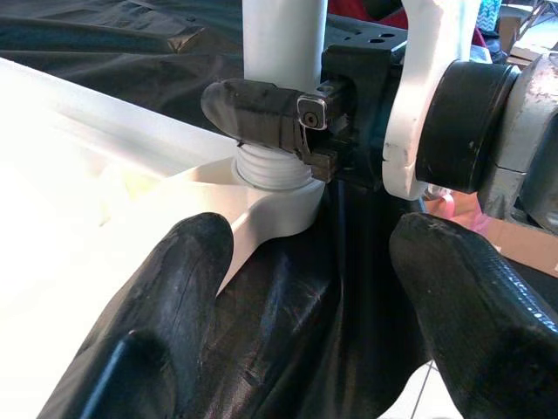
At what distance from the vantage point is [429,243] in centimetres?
8.1

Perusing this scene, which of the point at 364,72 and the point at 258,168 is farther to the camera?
the point at 258,168

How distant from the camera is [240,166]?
0.584 feet

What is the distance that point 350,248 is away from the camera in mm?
197

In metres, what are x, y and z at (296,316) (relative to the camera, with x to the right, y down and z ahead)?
(0.007, 0.051, 0.167)

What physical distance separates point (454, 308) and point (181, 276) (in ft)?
0.175

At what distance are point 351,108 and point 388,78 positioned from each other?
0.053 ft

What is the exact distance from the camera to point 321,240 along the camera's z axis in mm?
202

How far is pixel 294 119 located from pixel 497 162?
2.59 inches

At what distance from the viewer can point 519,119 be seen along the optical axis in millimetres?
92

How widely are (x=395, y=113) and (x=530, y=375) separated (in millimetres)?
79

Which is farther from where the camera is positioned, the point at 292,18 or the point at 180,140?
the point at 180,140

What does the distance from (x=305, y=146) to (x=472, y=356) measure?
0.288ft

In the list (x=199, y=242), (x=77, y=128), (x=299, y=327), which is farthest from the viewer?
(x=77, y=128)

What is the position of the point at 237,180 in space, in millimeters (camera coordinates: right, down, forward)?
(-22, -15, 183)

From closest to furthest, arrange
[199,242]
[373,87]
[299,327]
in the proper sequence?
1. [199,242]
2. [373,87]
3. [299,327]

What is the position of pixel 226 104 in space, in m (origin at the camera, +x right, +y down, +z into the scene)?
(-0.024, -0.045, 0.152)

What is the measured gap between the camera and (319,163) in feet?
0.441

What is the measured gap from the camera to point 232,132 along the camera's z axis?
0.535ft

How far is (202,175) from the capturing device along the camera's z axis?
0.590 feet

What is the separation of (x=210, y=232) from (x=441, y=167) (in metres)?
0.072

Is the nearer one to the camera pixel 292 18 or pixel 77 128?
pixel 292 18

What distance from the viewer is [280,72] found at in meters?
0.148
